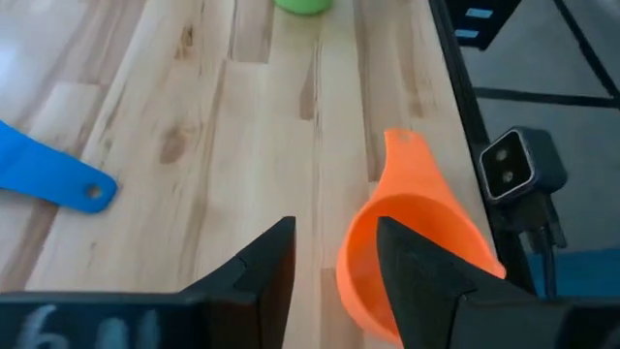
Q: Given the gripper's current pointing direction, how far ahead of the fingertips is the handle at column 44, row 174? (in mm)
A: Approximately 99 mm.
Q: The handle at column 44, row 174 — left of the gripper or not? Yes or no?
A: Yes.
